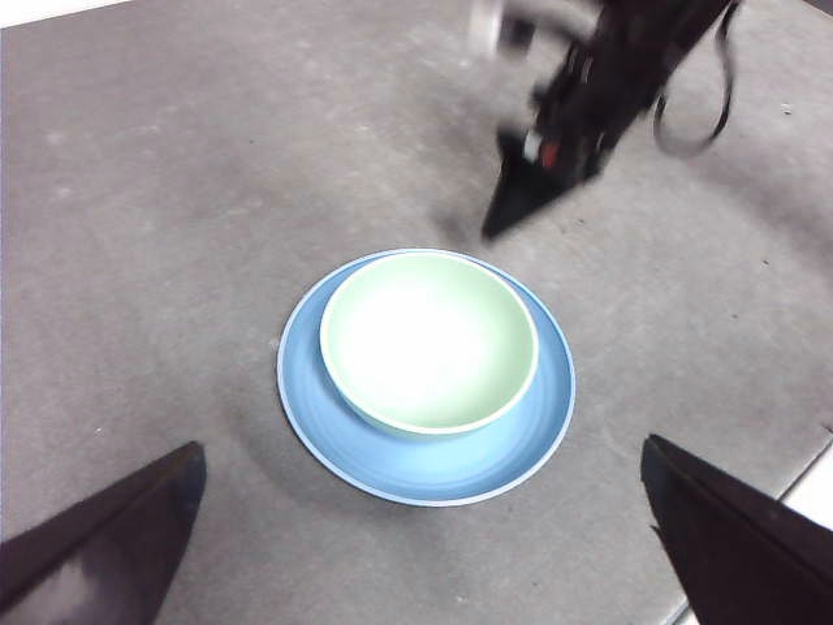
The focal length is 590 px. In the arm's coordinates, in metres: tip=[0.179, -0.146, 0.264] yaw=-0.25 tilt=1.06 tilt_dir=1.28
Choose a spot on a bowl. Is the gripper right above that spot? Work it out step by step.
Bowl: pixel (430, 339)
Going straight down, the gripper lands: below the picture
Offset right in the picture ≈ 0.020 m
Offset up in the picture ≈ 0.209 m
Picture right, in the arm's axes = (cos(yaw), sin(yaw)) = (cos(-0.25), sin(-0.25)) = (0.969, -0.247)
Picture up, in the arm's axes = (-sin(yaw), cos(yaw)) = (0.247, 0.969)
Move = offset right * picture right + offset up * picture up = 0.020 * (0.969, -0.247) + 0.209 * (0.247, 0.969) = (0.071, 0.198) m
Goal = tip + move = (0.179, -0.146) + (0.071, 0.198) = (0.250, 0.052) m
Distance to move = sqrt(0.071^2 + 0.198^2) = 0.210 m
Lined up (within 0.02 m)? 0.210 >= 0.02, so no
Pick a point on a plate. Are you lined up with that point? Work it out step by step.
Plate: pixel (540, 422)
Going straight down, the gripper lands: below the picture
Offset right in the picture ≈ 0.094 m
Offset up in the picture ≈ 0.145 m
Picture right, in the arm's axes = (cos(yaw), sin(yaw)) = (cos(-0.25), sin(-0.25)) = (0.969, -0.247)
Picture up, in the arm's axes = (-sin(yaw), cos(yaw)) = (0.247, 0.969)
Move = offset right * picture right + offset up * picture up = 0.094 * (0.969, -0.247) + 0.145 * (0.247, 0.969) = (0.127, 0.117) m
Goal = tip + move = (0.179, -0.146) + (0.127, 0.117) = (0.306, -0.029) m
Distance to move = sqrt(0.127^2 + 0.117^2) = 0.173 m
Lined up (within 0.02 m)? 0.173 >= 0.02, so no
